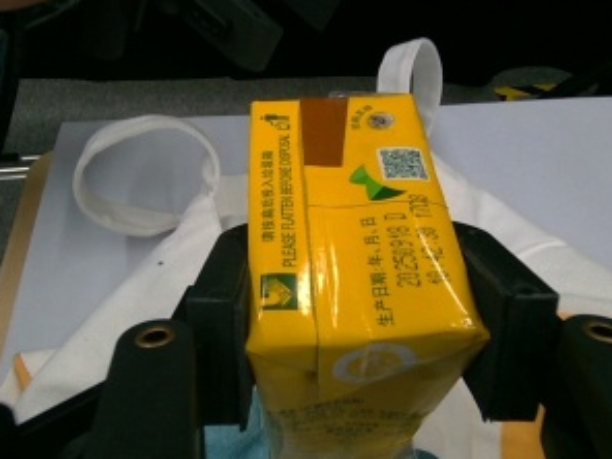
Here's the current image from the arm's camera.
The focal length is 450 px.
Which of the yellow drink carton located at (354, 278) or the surface at (116, 294) is the shorter distance from the camera? The yellow drink carton located at (354, 278), it seems.
Tell me which of the surface at (606, 63) and the surface at (420, 44) is more distant from the lens. The farther one is the surface at (606, 63).
How much more distant from the viewpoint is the surface at (75, 108) than the surface at (224, 267)? Give it in inches. Roughly is fine. About 52 inches further away.
Straight-line distance, the surface at (420, 44) to the yellow drink carton located at (354, 278)? Give it in inches. Roughly is fine. I get 10 inches.
Less than 4.3 inches between the lens and the surface at (592, 400)? Yep
